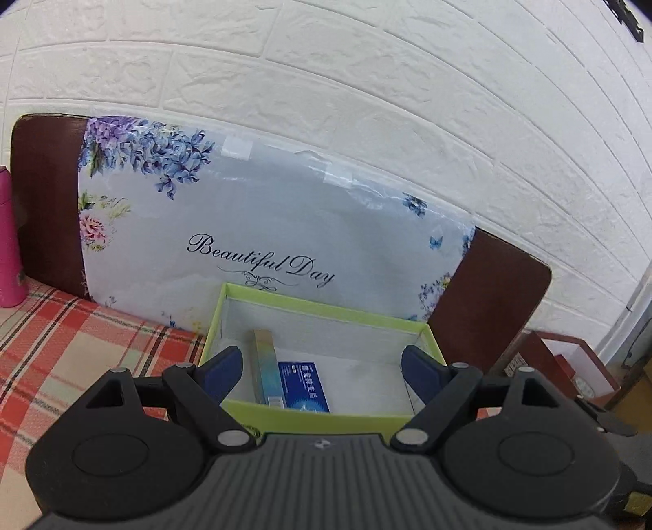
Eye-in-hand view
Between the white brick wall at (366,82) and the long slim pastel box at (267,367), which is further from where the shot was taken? Out of the long slim pastel box at (267,367) and the white brick wall at (366,82), the one further from the camera is the long slim pastel box.
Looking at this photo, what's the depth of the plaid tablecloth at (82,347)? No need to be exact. Looking through the camera, the plaid tablecloth at (82,347) is about 28 centimeters away.
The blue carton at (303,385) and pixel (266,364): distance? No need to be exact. The blue carton at (303,385) and pixel (266,364) sit about 5 centimeters from each other.
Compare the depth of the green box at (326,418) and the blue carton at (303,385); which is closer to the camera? In this photo, of the green box at (326,418) and the blue carton at (303,385), the one closer to the camera is the green box.
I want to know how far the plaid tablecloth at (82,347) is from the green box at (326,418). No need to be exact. Taking depth into account, the plaid tablecloth at (82,347) and the green box at (326,418) are 30 centimeters apart.
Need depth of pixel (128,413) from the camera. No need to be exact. The range from the camera to pixel (128,413) is 6 centimeters.
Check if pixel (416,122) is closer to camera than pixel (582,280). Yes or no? yes
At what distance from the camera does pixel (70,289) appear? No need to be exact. From the viewpoint of this photo, pixel (70,289) is 33 centimeters away.
